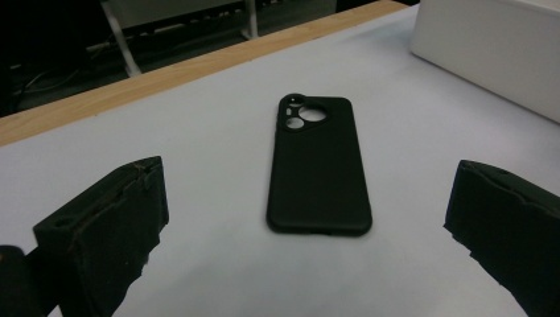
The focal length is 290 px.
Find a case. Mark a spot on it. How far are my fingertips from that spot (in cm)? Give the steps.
Where the fingertips would meet: pixel (304, 177), depth ~ 11.4 cm
Case: pixel (321, 164), depth ~ 24.2 cm
Forward = object depth - fingertip depth = 24.2 - 11.4 = 12.8 cm
Right of the fingertips ~ 2.5 cm
Down from the fingertips ~ -0.3 cm
Distance = sqrt(forward**2 + right**2 + down**2) = sqrt(12.8**2 + 2.5**2 + (-0.3)**2) = 13.0 cm
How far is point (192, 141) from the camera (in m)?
0.279
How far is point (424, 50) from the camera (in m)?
0.371
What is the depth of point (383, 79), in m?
0.350
